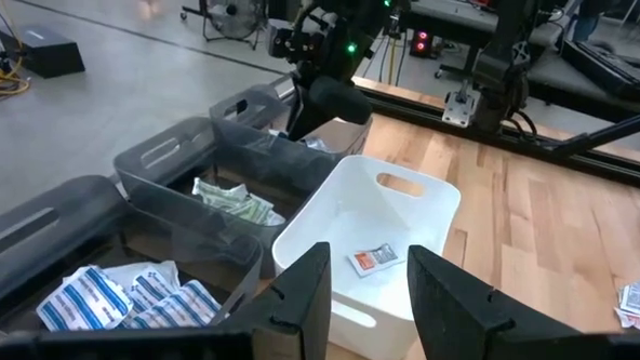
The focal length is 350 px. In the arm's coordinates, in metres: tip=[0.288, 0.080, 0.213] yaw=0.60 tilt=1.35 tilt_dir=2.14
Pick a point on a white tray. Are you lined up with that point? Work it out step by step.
White tray: pixel (426, 195)
Where the gripper would land if it went straight down: below the picture
Error right in the picture ≈ 0.105 m
Error up in the picture ≈ 0.262 m
Picture right, in the arm's axes = (cos(yaw), sin(yaw)) = (cos(0.60), sin(0.60)) = (0.825, 0.565)
Picture up, in the arm's axes = (-sin(yaw), cos(yaw)) = (-0.565, 0.825)
Move = error right · picture right + error up · picture up = 0.105 · (0.825, 0.565) + 0.262 · (-0.565, 0.825) = (-0.061, 0.275) m
Target = tip + move = (0.288, 0.080) + (-0.061, 0.275) = (0.227, 0.355) m
Distance to move = √((-0.061)² + 0.275²) = 0.282 m
Lined up (within 0.02 m)? 0.282 ≥ 0.02, so no
